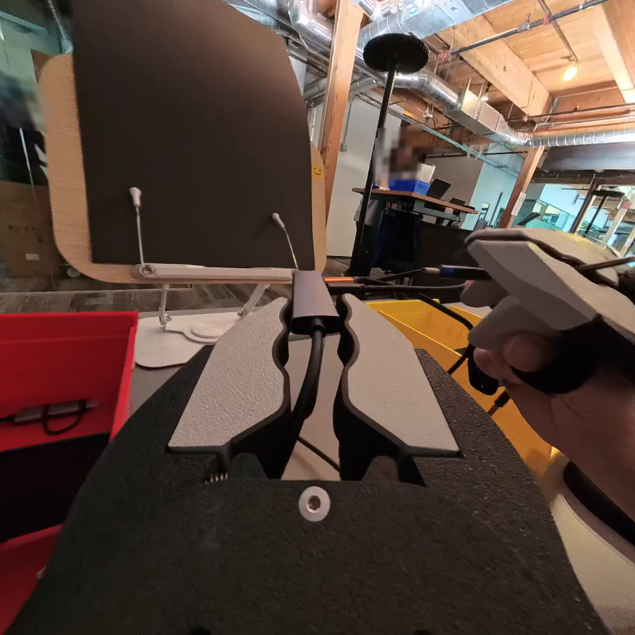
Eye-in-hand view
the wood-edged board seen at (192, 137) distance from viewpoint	33.8 cm
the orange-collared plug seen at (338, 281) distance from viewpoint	16.6 cm
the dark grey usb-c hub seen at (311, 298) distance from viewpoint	13.0 cm
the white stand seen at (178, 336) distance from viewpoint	43.8 cm
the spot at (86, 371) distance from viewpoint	27.4 cm
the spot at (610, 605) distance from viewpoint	20.2 cm
